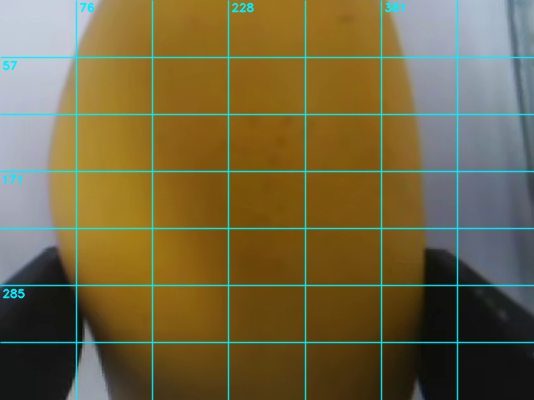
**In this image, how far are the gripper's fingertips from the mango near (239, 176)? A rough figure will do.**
49 mm

